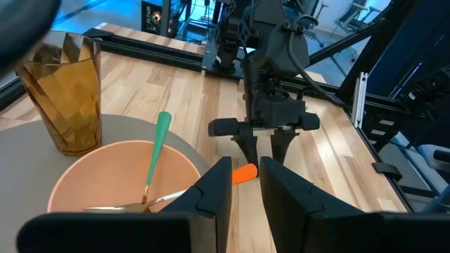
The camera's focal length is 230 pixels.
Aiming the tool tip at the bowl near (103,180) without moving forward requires 161 millimeters to the left and 98 millimeters down.
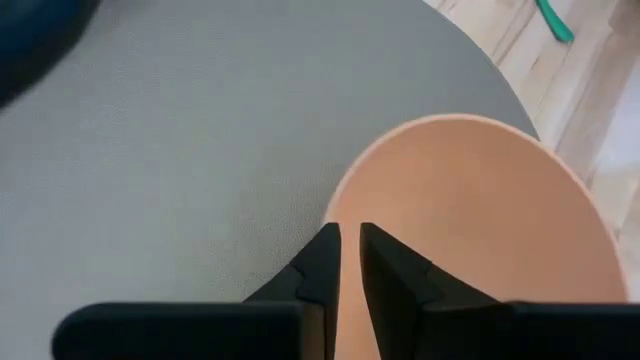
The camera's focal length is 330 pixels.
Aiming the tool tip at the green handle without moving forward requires 209 millimeters to the right and 87 millimeters up.
